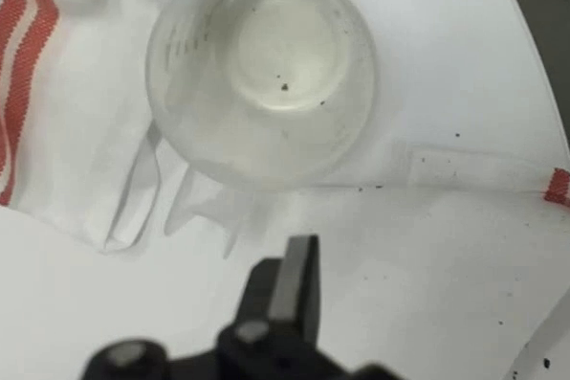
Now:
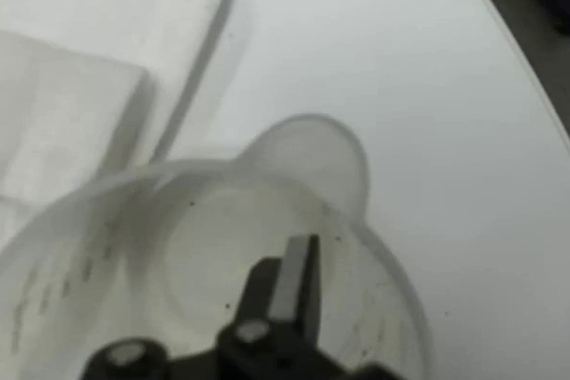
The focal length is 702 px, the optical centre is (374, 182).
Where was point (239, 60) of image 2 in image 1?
out of view
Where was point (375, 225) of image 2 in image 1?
[369, 23]
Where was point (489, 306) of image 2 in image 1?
[444, 77]
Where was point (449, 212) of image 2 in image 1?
[417, 14]
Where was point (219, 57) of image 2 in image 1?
out of view
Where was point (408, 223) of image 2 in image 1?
[390, 21]
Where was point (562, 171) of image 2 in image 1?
out of view
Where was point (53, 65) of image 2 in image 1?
out of view
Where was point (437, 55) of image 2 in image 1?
out of view
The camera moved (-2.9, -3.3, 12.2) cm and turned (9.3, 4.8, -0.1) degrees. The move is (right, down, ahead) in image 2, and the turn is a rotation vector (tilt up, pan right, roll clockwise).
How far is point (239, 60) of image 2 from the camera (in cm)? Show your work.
In image 1: out of view, so can't triangulate
Depth ≈ 19.5 cm
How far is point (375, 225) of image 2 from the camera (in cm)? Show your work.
In image 1: (369, 23)
Lens distortion: small
Corrected for the turn = (369, 23) rotated by (-9.3, -4.8, 0.1) degrees = (311, 139)
Parallax in y = 139 - 225 = -86 px
Pixels from centre = 139 - 182 = -43 px
Depth = (focal length × move down - pixels from centre × move ahead) / parallax = (702 × (-3.3) - (-43) × 12.2) / (-86) = (-2316.6 - (-524.6)) / (-86) = -1792 / (-86) = 20.8 cm
